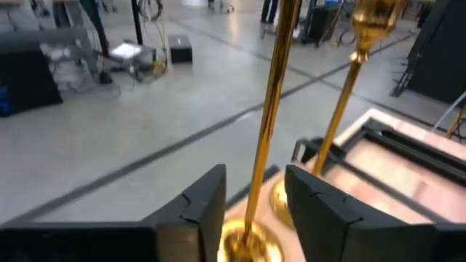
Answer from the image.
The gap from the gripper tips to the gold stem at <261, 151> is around 1.5 centimeters.
